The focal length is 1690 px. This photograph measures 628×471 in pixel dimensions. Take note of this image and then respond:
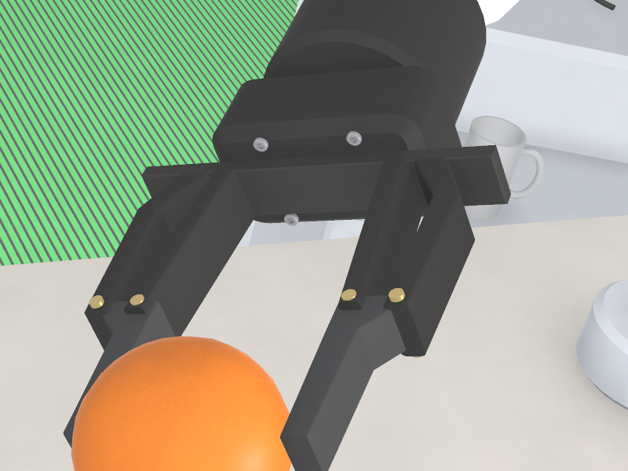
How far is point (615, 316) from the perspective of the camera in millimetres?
833

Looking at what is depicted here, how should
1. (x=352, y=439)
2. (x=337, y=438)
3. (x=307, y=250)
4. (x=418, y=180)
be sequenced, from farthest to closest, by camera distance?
1. (x=307, y=250)
2. (x=352, y=439)
3. (x=418, y=180)
4. (x=337, y=438)

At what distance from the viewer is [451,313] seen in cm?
86.5

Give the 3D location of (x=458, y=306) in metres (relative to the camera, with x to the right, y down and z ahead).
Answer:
(0.074, 0.037, 0.871)

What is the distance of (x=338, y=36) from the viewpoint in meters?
0.567

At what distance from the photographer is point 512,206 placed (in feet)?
7.054

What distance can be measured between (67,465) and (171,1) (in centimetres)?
242.0

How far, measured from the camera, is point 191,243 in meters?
0.543

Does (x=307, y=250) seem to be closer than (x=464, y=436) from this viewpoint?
No

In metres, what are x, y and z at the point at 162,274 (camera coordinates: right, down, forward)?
(-0.048, 0.012, 0.529)

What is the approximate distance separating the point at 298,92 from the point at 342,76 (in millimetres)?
16

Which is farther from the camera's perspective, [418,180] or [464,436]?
[464,436]

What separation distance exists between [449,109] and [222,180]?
0.262 feet

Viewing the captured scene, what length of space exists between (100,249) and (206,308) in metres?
1.582

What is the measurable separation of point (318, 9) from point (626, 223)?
444mm

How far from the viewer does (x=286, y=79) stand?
0.577m

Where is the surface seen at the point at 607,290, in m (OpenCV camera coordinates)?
(0.148, 0.028, 0.852)

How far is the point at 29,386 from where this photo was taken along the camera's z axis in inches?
29.16

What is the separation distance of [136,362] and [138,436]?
25 millimetres

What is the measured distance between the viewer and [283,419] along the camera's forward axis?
464 mm

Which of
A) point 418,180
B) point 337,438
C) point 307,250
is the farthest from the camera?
point 307,250

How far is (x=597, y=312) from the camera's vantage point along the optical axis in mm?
837

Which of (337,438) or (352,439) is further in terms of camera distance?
(352,439)
